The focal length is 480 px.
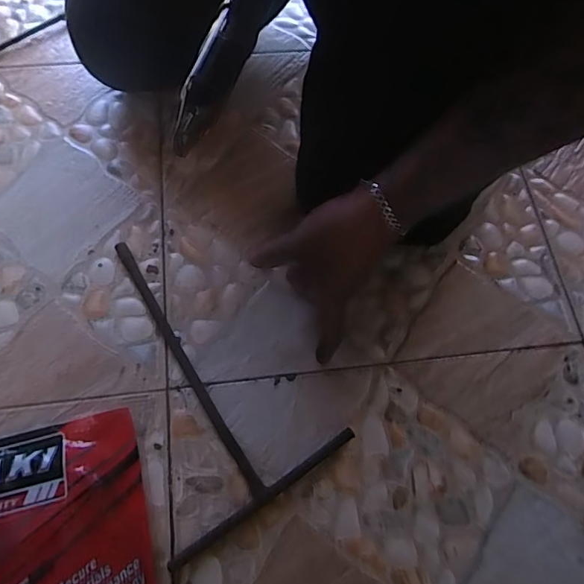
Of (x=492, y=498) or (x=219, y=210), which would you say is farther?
(x=219, y=210)

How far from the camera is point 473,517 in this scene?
1.285ft

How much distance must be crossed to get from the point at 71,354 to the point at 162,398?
94 millimetres

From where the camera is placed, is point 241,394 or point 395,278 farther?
point 395,278

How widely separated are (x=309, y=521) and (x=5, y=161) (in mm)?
472

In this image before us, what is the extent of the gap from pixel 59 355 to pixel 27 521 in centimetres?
13.5

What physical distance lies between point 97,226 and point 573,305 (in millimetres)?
473

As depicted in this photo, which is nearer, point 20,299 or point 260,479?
point 260,479

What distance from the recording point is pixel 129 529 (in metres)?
0.371

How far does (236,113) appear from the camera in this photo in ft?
1.749

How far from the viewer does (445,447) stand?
0.409 metres

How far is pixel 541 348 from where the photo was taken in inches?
17.56

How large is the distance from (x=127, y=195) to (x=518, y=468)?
17.79 inches

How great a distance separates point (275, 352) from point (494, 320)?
0.210 metres

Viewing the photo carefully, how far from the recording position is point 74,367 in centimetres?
42.8

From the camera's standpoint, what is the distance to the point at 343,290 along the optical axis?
39.3cm

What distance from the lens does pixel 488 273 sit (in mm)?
474

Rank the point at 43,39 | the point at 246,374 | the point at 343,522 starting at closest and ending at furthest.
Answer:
the point at 343,522 < the point at 246,374 < the point at 43,39

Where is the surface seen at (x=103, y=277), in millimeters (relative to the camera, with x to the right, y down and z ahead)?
(-184, -14, 462)

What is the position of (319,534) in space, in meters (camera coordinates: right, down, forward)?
(0.022, 0.195, 0.384)

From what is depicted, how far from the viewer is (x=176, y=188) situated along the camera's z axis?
505 millimetres

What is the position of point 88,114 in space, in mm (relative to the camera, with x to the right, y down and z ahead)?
(-229, -199, 531)

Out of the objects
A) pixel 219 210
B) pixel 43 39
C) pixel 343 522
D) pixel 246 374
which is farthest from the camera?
pixel 43 39
